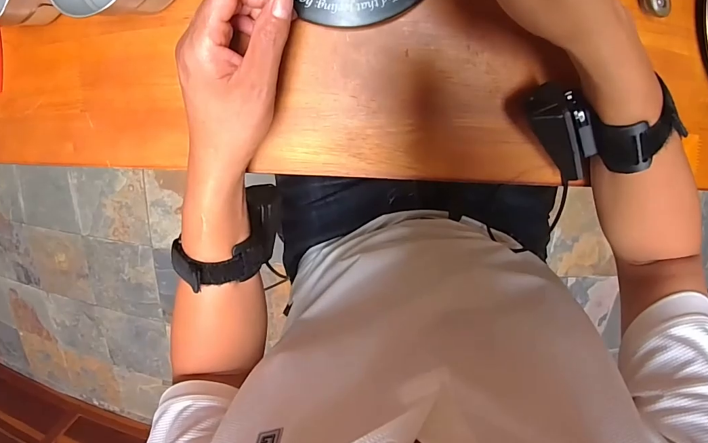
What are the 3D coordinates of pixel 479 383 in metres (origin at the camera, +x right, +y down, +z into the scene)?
(0.079, 0.099, 0.233)

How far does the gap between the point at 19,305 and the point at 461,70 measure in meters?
2.085

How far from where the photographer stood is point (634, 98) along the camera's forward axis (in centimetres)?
17.8

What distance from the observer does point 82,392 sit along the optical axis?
167.0cm

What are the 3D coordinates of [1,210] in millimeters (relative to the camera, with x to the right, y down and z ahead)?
(-1461, -2, 1274)

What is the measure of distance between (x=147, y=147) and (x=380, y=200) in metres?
0.276

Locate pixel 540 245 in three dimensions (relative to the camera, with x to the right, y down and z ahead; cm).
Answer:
(25.8, 3.8, 53.2)

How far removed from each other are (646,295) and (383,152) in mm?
241

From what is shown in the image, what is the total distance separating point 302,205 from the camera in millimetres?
533

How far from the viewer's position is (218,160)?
24.8cm

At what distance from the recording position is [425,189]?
48.7 centimetres

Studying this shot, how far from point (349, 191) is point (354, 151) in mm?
210

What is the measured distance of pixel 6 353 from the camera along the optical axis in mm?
1697

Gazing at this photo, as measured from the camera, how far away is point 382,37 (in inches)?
10.47

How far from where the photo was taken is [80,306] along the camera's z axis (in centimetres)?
140.0

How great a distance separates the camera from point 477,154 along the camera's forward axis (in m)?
0.294
